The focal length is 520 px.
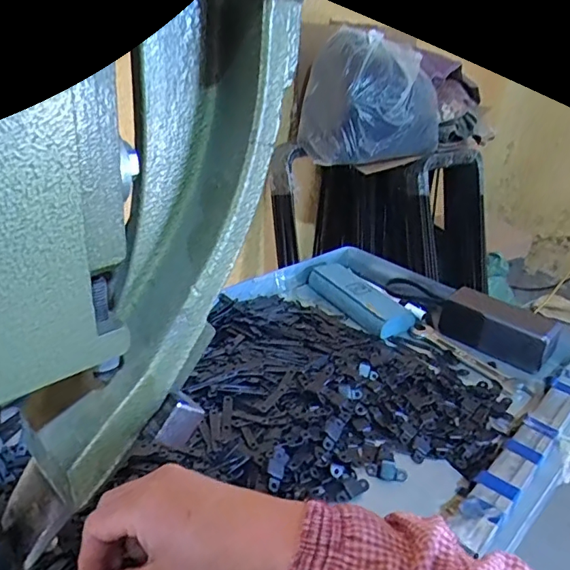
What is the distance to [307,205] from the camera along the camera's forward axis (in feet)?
6.06

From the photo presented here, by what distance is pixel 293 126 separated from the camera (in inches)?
60.87

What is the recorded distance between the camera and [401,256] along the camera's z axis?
164.6 centimetres

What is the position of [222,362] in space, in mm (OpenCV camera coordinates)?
(-66, 81, 549)

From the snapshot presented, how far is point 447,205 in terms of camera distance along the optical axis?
1795mm

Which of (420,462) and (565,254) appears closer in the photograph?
(420,462)

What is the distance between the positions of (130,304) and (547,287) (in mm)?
2620

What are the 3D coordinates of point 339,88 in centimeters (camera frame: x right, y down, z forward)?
(13.4, -48.7, 129.8)

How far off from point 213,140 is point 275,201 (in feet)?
4.42

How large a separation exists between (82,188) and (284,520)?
225 mm

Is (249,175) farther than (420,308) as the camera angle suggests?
No

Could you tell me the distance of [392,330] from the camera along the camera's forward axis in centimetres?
65.8

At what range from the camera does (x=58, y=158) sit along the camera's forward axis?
0.16 metres

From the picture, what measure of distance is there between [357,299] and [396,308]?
0.168ft

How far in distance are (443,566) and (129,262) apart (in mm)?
245

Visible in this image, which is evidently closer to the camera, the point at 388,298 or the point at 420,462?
the point at 420,462

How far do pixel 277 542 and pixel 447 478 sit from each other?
225 millimetres

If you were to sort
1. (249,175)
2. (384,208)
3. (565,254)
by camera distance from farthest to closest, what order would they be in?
1. (565,254)
2. (384,208)
3. (249,175)

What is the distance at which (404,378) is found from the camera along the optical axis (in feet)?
1.85

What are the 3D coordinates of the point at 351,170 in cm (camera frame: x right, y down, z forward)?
(20.3, -34.8, 158.8)

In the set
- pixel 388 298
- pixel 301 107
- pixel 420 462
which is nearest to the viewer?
pixel 420 462

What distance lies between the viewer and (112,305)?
0.23 m

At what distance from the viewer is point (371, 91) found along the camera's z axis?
4.188ft
